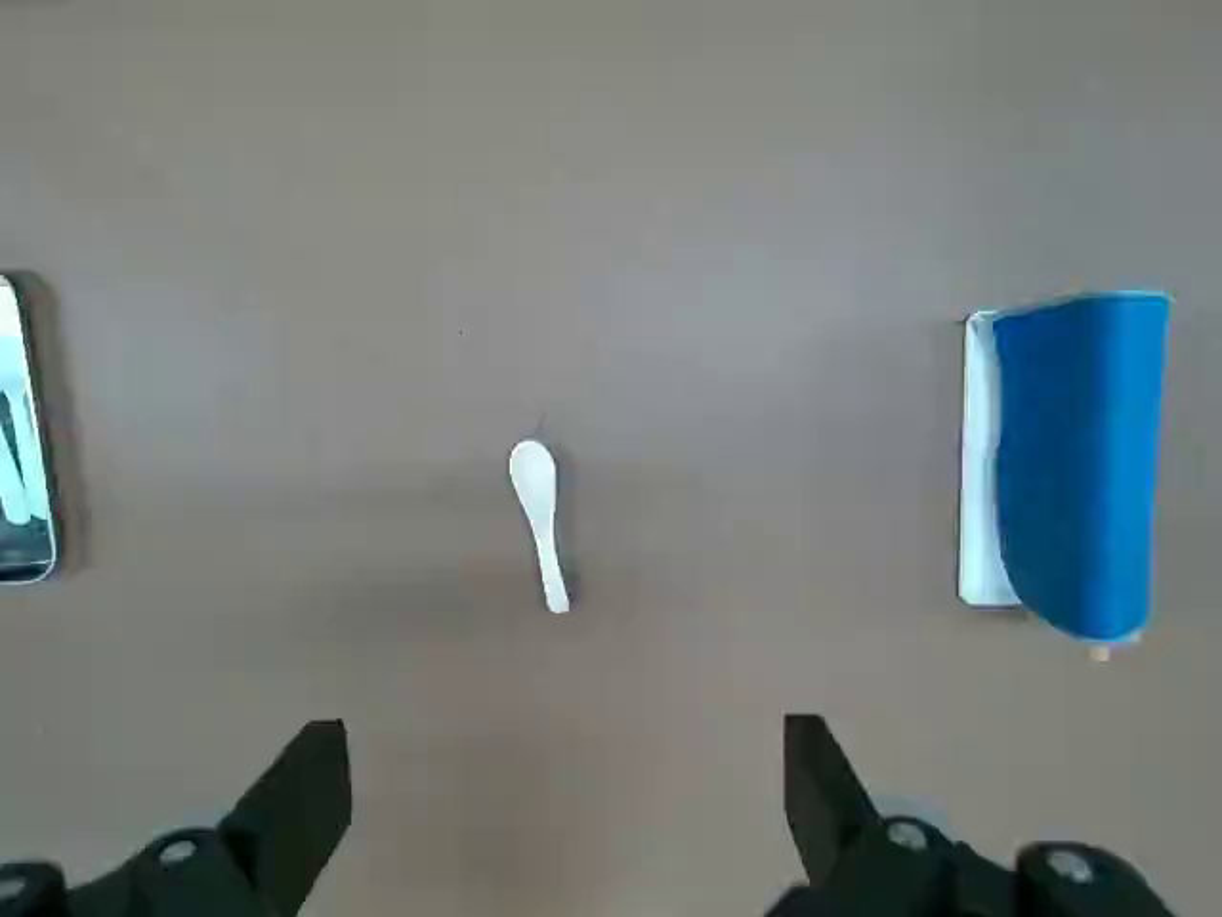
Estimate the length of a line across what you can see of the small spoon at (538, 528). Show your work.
True size ≈ 13.8 cm
Edges: (530, 439), (545, 599)
Size in pixels = √((545 - 530)² + (599 - 439)²) = 161 px
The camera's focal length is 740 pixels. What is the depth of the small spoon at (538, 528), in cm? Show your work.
Distance = focal length · true size / size in pixels = 740 · 13.8 / 161 = 63.4 cm
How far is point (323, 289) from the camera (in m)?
0.605
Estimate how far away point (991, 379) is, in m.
0.587
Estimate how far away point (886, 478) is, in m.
0.605
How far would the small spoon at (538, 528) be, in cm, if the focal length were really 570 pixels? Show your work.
Distance = focal length · true size / size in pixels = 570 · 13.8 / 161 = 48.9 cm
